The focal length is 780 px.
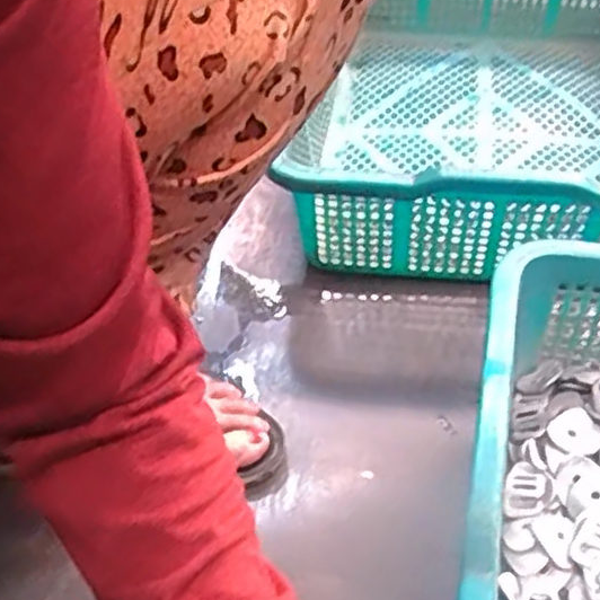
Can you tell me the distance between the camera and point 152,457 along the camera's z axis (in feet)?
1.016

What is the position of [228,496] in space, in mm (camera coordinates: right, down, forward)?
(-29, 81, 318)

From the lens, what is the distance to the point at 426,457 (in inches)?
22.17

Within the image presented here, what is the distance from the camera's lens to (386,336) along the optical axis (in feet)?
2.159

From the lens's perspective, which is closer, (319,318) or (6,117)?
(6,117)

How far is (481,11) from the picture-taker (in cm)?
96.0

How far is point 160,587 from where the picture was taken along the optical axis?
0.294m

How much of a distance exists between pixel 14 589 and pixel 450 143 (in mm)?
570

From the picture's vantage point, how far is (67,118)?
0.752 ft

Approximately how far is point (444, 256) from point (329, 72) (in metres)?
0.309

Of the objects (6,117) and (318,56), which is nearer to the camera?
(6,117)

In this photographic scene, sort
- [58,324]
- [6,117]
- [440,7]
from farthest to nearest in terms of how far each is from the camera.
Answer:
[440,7] → [58,324] → [6,117]

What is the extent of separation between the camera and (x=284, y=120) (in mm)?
369

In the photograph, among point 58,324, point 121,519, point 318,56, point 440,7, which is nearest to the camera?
point 58,324

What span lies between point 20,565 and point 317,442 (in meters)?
0.220

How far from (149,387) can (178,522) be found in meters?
0.055

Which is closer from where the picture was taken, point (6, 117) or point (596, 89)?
point (6, 117)

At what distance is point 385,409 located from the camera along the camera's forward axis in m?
0.600

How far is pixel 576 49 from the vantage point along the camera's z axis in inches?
37.12

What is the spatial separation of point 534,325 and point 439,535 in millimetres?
165

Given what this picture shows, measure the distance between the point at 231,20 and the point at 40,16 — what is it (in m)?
0.137

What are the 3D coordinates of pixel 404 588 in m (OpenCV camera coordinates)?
(0.066, 0.182, 0.478)

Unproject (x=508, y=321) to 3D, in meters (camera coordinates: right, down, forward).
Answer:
(0.129, 0.014, 0.481)
